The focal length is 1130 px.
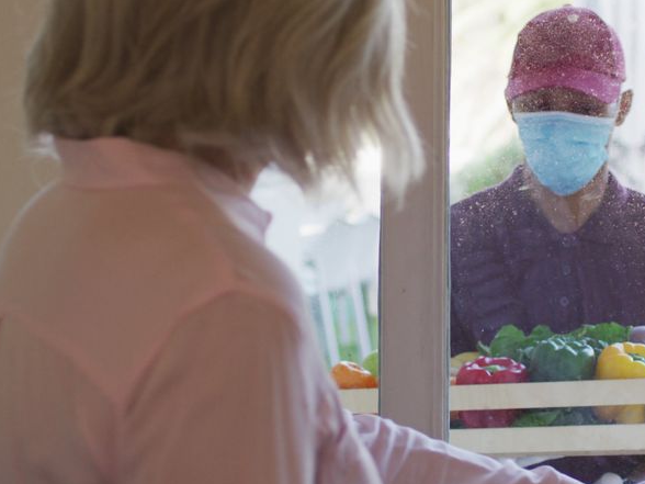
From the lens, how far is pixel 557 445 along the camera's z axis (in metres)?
1.31

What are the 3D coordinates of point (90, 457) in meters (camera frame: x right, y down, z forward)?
(-0.13, 0.12, 0.65)

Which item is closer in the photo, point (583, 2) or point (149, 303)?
point (149, 303)

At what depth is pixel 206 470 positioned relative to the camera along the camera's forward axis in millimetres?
602

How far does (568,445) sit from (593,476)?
5cm

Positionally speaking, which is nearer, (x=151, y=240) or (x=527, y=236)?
(x=151, y=240)

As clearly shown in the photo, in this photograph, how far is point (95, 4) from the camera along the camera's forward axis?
27.9 inches

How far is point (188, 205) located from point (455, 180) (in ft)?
2.40

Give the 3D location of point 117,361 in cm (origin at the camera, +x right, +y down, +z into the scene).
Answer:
(-11, 7, 64)

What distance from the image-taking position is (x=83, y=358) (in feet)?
2.13

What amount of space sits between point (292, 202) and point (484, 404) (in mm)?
351

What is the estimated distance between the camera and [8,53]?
5.08ft

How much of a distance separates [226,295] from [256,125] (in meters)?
0.13

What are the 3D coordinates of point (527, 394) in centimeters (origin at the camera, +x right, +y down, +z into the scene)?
(24, 18, 132)

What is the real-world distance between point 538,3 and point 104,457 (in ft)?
2.83

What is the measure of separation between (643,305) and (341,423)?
2.25 ft

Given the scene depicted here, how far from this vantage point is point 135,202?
2.24ft

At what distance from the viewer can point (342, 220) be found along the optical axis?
4.66ft

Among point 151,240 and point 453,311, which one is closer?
point 151,240

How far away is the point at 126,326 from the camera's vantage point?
0.64m

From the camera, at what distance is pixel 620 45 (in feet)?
4.19
